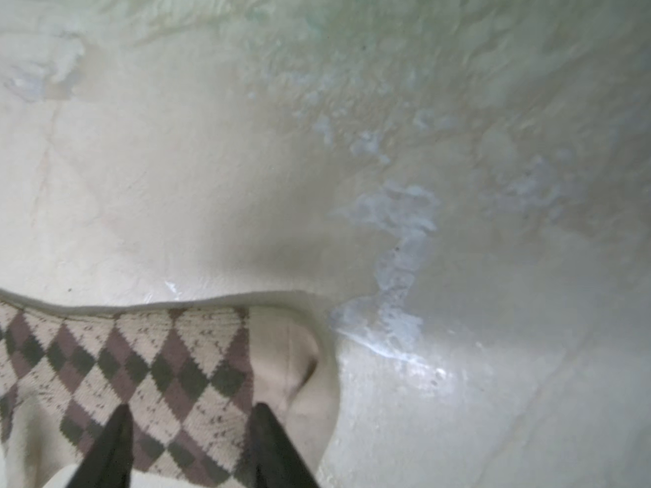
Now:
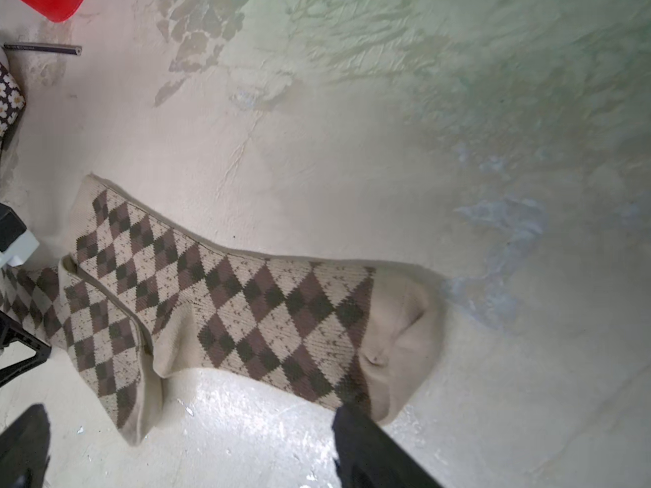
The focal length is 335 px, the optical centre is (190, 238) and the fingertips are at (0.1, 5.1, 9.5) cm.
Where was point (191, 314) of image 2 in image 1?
[41, 409]
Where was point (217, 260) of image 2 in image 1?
[54, 330]
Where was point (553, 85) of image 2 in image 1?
[423, 16]
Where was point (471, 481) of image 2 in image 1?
out of view
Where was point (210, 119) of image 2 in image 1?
out of view
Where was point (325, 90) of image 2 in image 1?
[133, 56]
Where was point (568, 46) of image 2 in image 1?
out of view
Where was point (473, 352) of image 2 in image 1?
[377, 387]
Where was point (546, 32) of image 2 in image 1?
out of view
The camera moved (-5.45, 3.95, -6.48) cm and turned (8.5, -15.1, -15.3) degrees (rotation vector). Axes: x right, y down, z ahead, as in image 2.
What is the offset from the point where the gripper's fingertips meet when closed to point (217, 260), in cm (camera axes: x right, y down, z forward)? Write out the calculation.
Same point in image 1: (54, 330)
Lens distortion: small
Without the rotation = (54, 330) rotated by (-8.5, 15.1, 15.3) degrees = (120, 349)
Shift in x = 120 - 217 = -97 px
Pixels from centre = 120 - 190 = -70 px
Depth = (focal length * move right - pixels from centre * move ahead) / shift = (335 * (-5.45) - (-70) * (-6.48)) / (-97) = (-1825.75 - 453.6) / (-97) = -2279.35 / (-97) = 23.5 cm
Right of the camera = (x - centre x) * depth / focal length = (217 - 190) * 23.5 / 335 = 1.9 cm
Down from the camera = (y - centre y) * depth / focal length = (260 - 238) * 23.5 / 335 = 1.5 cm
Offset = (right, down, depth) - fingertips = (1.9, 1.5, 23.5) - (0.1, 5.1, 9.5) = (1.8, -3.6, 14.0) cm
If I closed now, would that point be between the fingertips? no
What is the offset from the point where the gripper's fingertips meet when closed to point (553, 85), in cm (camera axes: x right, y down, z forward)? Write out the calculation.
Same point in image 1: (423, 16)
Lens distortion: small
Without the rotation = (423, 16) rotated by (-8.5, 15.1, 15.3) degrees = (619, 123)
Shift in x = 619 - 553 = 66 px
Pixels from centre = 619 - 190 = 429 px
Depth = (focal length * move right - pixels from centre * move ahead) / shift = (335 * (-5.45) - 429 * (-6.48)) / 66 = (-1825.75 - (-2779.92)) / 66 = 954.17 / 66 = 14.5 cm
Right of the camera: about 15.8 cm
Down from the camera: about -6.2 cm
Offset = (right, down, depth) - fingertips = (15.8, -6.2, 14.5) - (0.1, 5.1, 9.5) = (15.7, -11.3, 5.0) cm
If I closed now, would that point be between the fingertips? no
